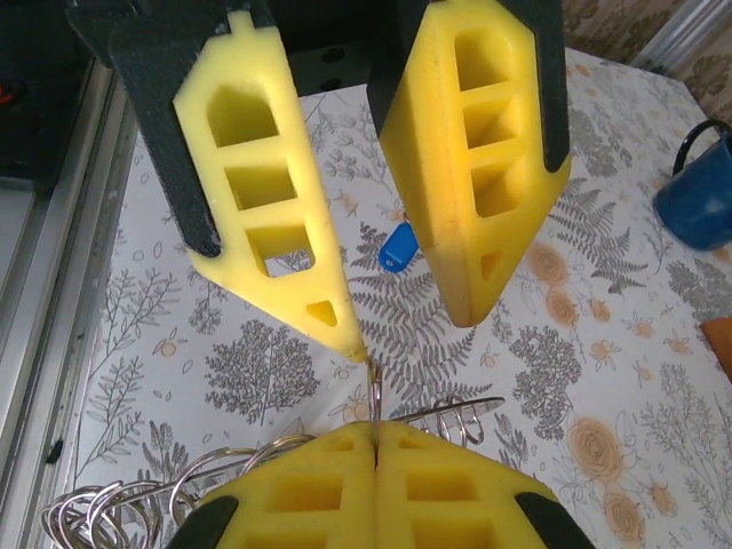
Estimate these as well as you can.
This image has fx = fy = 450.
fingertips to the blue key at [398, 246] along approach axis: 233 mm.
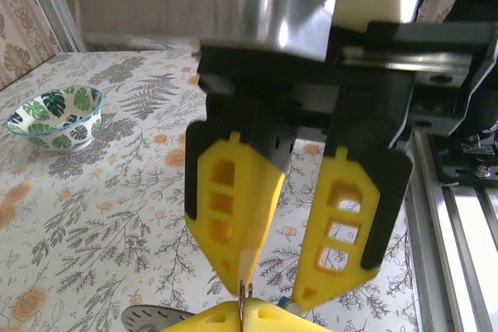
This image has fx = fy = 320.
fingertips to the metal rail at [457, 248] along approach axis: 157 mm.
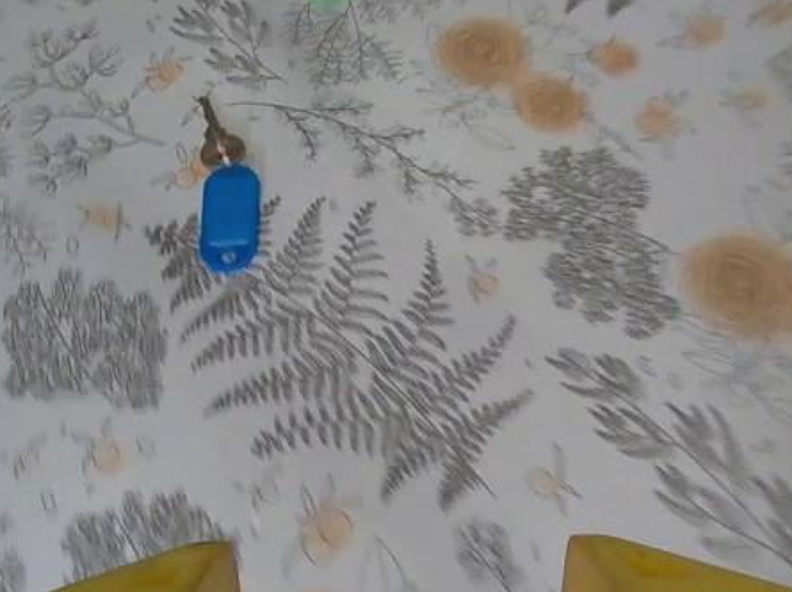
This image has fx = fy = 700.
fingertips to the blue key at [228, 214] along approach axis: 188 mm.
